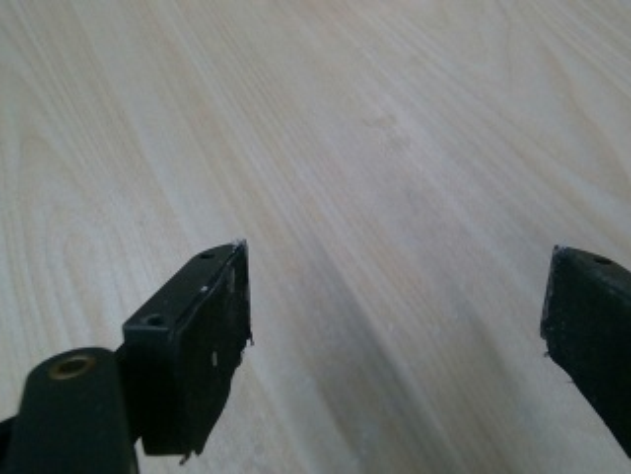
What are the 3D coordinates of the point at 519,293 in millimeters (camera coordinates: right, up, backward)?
(61, -17, -124)

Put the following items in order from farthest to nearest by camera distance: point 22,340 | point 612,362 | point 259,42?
point 259,42 → point 22,340 → point 612,362

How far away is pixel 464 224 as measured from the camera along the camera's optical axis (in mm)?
134

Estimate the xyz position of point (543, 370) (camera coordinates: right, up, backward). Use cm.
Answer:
(6.4, -3.8, -11.5)

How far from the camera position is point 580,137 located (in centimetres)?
13.7

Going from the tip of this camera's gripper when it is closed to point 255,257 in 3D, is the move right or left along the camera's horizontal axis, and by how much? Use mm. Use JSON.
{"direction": "left", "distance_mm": 38}

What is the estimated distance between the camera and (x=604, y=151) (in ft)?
0.44

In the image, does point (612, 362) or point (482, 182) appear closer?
point (612, 362)

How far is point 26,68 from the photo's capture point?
7.61 inches

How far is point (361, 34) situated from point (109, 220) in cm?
11.8

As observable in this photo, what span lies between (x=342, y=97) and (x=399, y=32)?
0.122ft

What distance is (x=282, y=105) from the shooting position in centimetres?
16.3

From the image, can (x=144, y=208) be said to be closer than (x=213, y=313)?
No

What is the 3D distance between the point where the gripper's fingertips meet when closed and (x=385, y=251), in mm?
25

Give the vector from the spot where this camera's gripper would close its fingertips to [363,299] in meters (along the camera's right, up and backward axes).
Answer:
(-0.004, -0.013, -0.021)

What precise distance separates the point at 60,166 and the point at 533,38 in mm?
186

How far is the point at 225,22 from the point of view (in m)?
0.18

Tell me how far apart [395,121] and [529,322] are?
81 millimetres

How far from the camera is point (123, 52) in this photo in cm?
18.7

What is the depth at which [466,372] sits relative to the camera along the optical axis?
11.9 cm

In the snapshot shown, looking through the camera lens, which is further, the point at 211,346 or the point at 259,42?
the point at 259,42

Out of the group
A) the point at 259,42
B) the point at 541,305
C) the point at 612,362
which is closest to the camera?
the point at 612,362

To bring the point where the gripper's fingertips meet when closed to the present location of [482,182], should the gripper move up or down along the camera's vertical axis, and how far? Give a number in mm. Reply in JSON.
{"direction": "up", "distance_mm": 24}

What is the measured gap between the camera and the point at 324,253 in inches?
5.48

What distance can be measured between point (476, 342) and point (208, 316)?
8.1 cm

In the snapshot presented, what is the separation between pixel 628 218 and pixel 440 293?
0.06 m

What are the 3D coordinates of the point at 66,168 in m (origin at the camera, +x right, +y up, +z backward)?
(-0.094, 0.026, -0.170)
